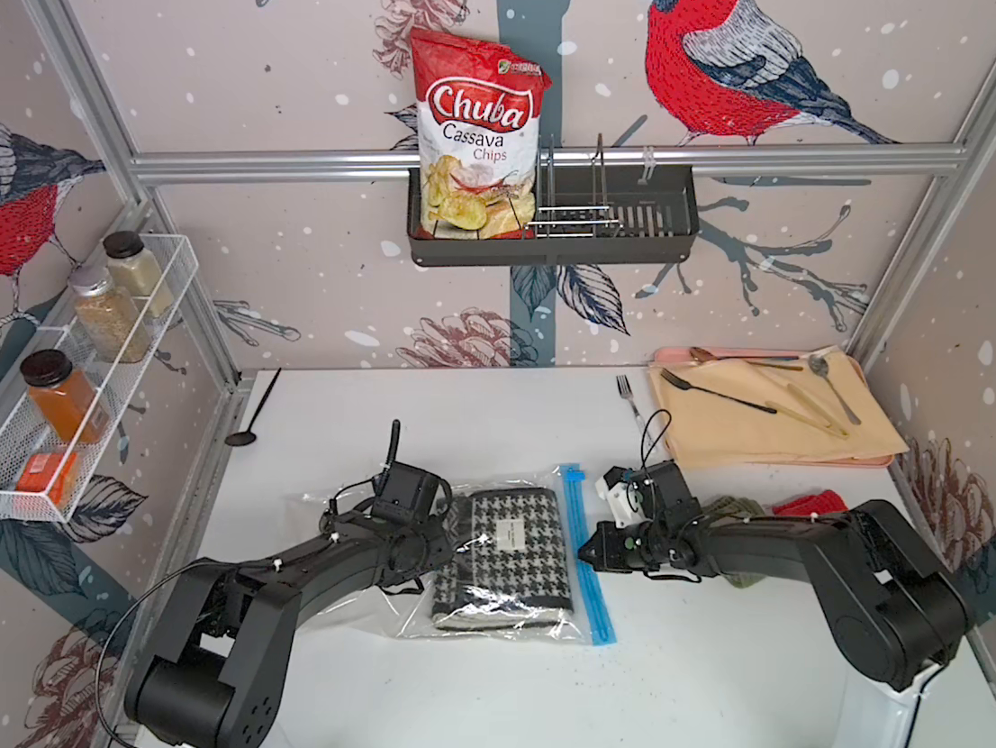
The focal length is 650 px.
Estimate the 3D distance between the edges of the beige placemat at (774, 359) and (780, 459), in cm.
21.9
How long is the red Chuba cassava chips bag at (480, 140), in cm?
23.5
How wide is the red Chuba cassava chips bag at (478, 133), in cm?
15.1
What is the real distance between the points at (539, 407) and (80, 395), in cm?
71.6
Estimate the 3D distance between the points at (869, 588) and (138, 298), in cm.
85.8
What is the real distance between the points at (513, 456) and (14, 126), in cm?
77.8
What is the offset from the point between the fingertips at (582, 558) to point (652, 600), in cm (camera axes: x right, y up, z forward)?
9.3, -4.9, -5.5
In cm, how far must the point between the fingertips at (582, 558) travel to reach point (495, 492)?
16.5
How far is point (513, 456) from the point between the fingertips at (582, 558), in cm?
21.0
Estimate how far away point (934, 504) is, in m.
1.06
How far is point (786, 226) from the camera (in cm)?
109.2
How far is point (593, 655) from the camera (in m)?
0.88
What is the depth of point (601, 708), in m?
0.86
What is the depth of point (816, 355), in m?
1.24
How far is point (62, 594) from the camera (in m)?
0.83
